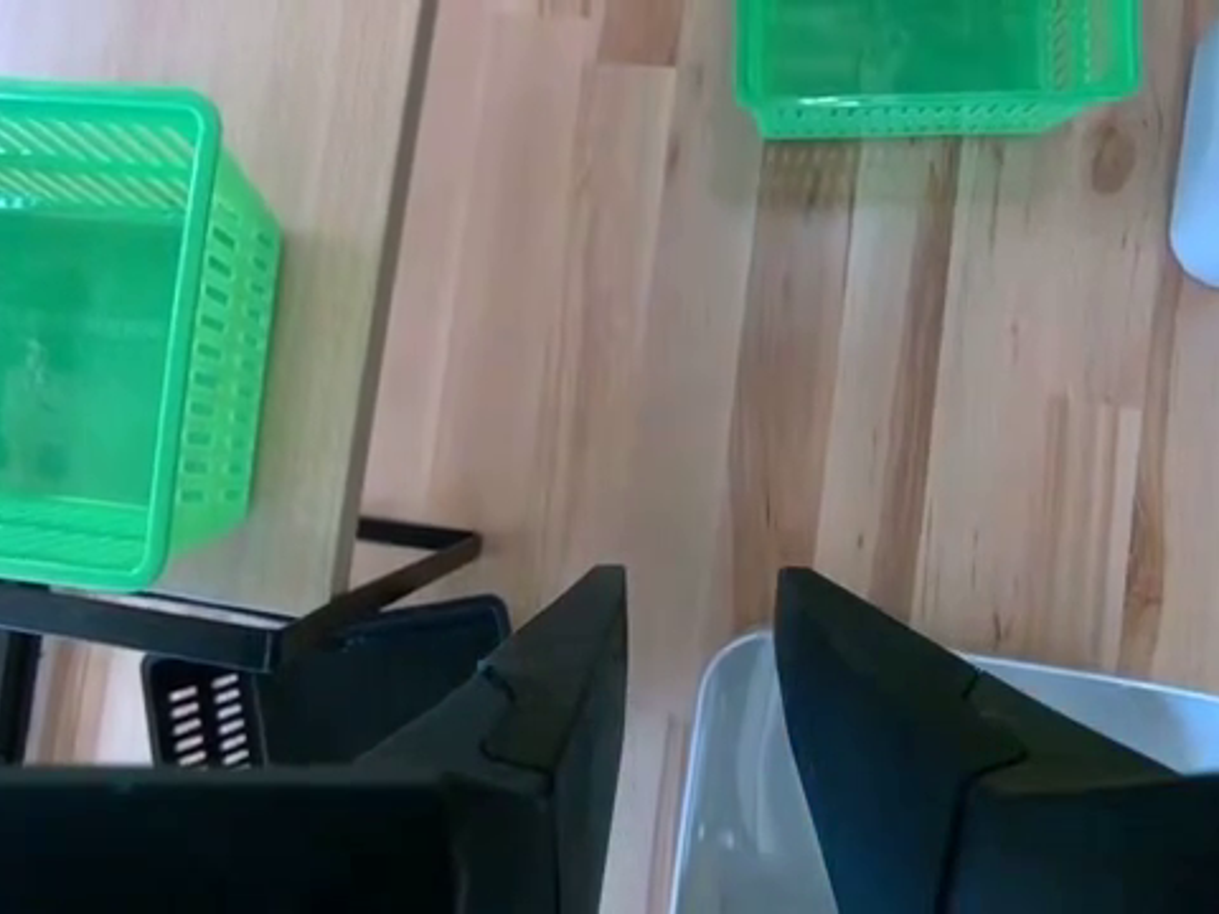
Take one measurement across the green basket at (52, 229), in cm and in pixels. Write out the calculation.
Actual size ≈ 11.3 cm
Edges: (25, 579), (56, 85)
Apparent size = √((56 - 25)² + (579 - 85)²) = 495 px
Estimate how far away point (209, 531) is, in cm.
21.0
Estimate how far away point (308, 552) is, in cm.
23.5
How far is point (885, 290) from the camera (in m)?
0.37
